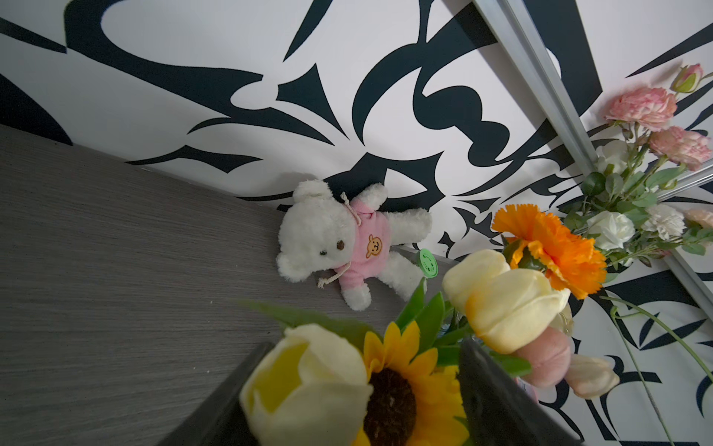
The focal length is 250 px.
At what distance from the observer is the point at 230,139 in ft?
1.123

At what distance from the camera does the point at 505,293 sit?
0.370ft

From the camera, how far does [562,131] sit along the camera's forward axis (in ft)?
1.249

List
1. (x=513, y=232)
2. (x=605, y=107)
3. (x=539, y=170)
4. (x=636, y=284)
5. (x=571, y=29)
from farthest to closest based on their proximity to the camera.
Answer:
(x=636, y=284)
(x=539, y=170)
(x=605, y=107)
(x=571, y=29)
(x=513, y=232)

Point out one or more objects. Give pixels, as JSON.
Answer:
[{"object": "sunflower", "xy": [390, 401]}]

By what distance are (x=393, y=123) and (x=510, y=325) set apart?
1.023 feet

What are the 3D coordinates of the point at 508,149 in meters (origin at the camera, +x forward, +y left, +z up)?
(0.455, -0.265, 0.112)

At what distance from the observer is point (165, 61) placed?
25.6 centimetres

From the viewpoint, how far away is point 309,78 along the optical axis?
0.970 feet

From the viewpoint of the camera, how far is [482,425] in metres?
0.077

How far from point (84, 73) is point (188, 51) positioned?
4.22 inches

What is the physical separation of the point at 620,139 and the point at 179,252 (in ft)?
2.321

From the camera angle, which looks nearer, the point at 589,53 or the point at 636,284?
the point at 589,53

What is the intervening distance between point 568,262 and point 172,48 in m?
0.380

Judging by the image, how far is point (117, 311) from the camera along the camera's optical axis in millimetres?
258

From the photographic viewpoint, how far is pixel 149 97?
281mm

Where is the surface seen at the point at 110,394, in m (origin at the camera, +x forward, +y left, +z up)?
(0.230, 0.234, -0.156)

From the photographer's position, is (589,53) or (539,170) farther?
(539,170)
